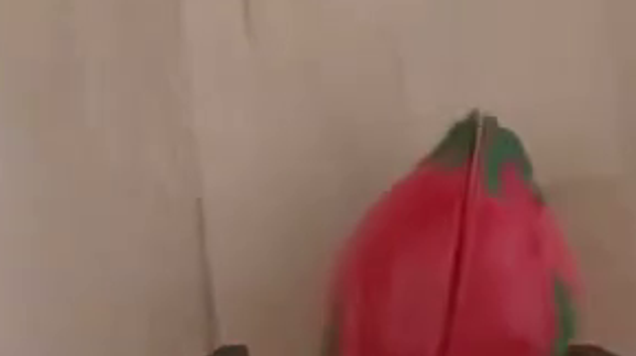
### Pixel (370, 27) from pixel (243, 207), distance, in centimeters? Reply in plain English.
About 5.0cm.

### Give the pixel coordinates of a red fruit.
(450, 352)

### At what distance from the camera does pixel (353, 7) appear, in centimeters? Reply in plain English.
Approximately 16.4cm.

